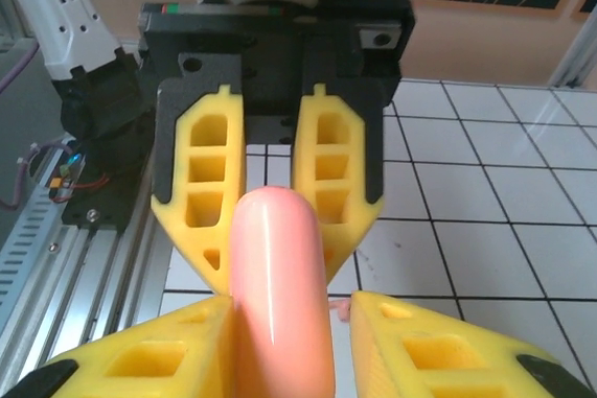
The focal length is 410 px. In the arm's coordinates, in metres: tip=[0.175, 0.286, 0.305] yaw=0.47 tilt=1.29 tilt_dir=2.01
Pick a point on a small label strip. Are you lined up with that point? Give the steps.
Small label strip: at (170, 9)
Where the gripper would land, going straight down: (293, 315)
Offset right in the image: about -0.044 m
Offset up in the image: about 0.095 m
Image right, in the arm's axes = (cos(yaw), sin(yaw)) = (cos(0.47), sin(0.47)) = (0.892, 0.453)
Image up, in the arm's axes = (-sin(yaw), cos(yaw)) = (-0.453, 0.892)
Move = offset right * image right + offset up * image up = -0.044 * (0.892, 0.453) + 0.095 * (-0.453, 0.892) = (-0.082, 0.065) m
New position = tip + move = (0.175, 0.286) + (-0.082, 0.065) = (0.093, 0.351) m
Length of the move = sqrt((-0.082)^2 + 0.065^2) = 0.105 m
Lined up (within 0.02 m)? 0.105 >= 0.02, so no
